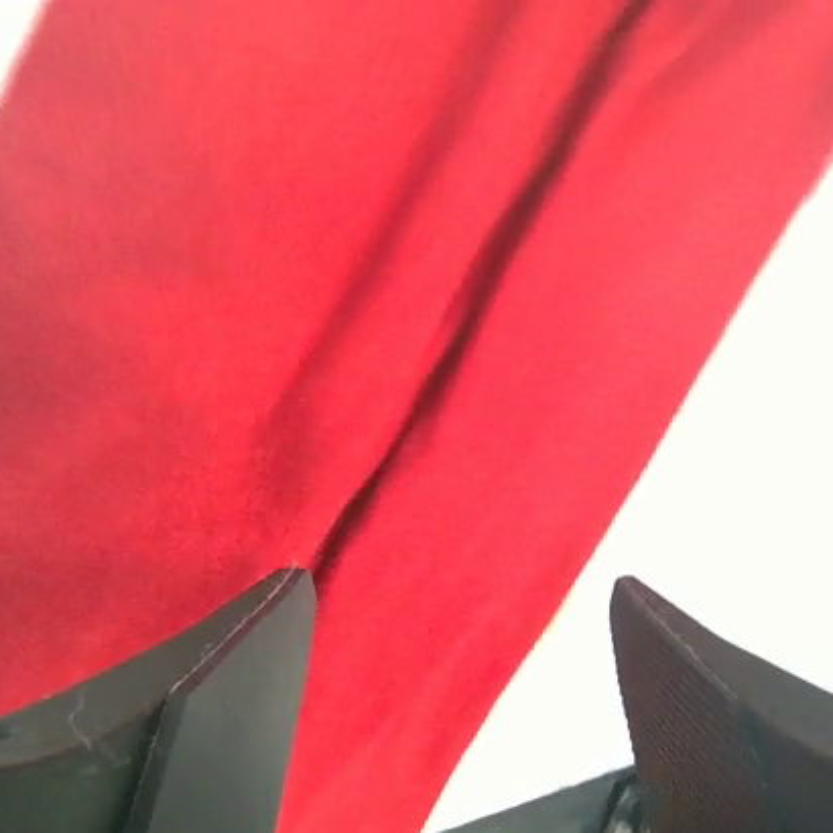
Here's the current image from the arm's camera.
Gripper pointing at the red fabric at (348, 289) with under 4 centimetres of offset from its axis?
Yes.
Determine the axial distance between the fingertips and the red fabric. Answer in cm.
9.6
